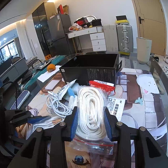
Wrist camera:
[request] What's the depth of pixel (75, 125) in this frame (centimeters)?
[reply] 8.9 cm.
[request] Report the depth value at the open black box @ (90, 69). Answer in centimeters.
[reply] 20.4 cm.
[request] depth from camera for the printed leaflet @ (116, 107)
Answer in centimeters.
[reply] 16.4 cm.
[request] the depth at pixel (32, 84) (centimeters)?
[reply] 41.1 cm.
[request] Estimate how far the printed leaflet @ (116, 107) lies from the open black box @ (90, 69) in the physical scene. Answer in centimeters.
[reply] 11.3 cm.
[request] Does the gap between the lens and pixel (114, 138) exceed 3.1 cm? Answer yes or no.
[reply] Yes.
[request] Estimate depth: pixel (76, 90). Answer in centimeters.
[reply] 22.4 cm.
